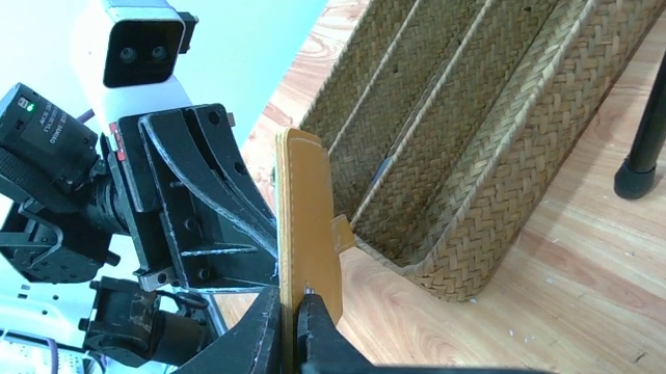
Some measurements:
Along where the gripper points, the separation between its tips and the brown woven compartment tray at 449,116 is 8.5 in.
